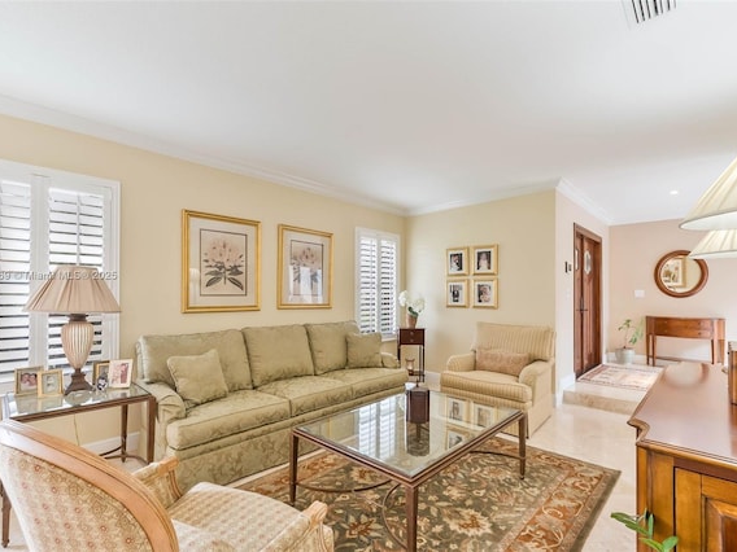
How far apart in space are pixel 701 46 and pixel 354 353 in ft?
11.2

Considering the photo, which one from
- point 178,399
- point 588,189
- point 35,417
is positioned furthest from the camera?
point 588,189

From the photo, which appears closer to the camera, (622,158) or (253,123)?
(253,123)

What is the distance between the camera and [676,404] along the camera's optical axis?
4.15 feet

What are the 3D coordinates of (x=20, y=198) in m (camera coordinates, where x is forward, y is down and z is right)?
(2.47, -0.53, -2.38)

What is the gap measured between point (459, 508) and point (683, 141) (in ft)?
10.8

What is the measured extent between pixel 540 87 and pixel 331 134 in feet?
4.92

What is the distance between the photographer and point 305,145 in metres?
3.13

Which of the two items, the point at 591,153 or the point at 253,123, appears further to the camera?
the point at 591,153

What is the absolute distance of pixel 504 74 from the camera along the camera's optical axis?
2076 mm

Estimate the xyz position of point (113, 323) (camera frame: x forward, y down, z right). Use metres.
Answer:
(2.82, 0.37, -1.98)

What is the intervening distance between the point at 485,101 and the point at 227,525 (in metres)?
2.64

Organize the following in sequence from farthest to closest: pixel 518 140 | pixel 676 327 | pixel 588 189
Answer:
pixel 676 327, pixel 588 189, pixel 518 140

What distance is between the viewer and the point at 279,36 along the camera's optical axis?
180cm

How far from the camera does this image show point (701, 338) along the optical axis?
5388 millimetres

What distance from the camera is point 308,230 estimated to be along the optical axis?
4218 mm

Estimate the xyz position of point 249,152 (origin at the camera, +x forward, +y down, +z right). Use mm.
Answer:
(3287, -1119, -1074)

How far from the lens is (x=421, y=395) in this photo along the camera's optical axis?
2.38m

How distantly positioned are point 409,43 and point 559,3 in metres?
0.67

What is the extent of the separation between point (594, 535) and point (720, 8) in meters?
2.61

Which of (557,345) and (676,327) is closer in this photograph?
(557,345)

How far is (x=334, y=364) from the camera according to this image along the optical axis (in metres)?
3.82

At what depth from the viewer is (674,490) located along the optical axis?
894mm
